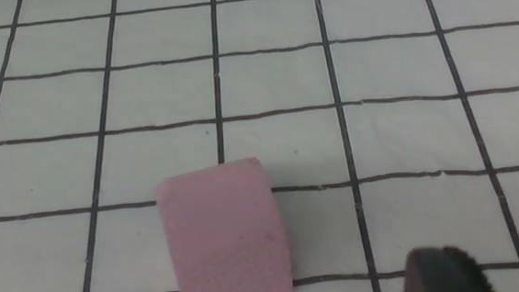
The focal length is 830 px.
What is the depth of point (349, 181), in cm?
30.3
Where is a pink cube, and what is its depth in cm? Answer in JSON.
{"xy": [218, 205], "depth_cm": 25.8}
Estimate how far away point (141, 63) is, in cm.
36.7
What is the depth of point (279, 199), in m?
0.30
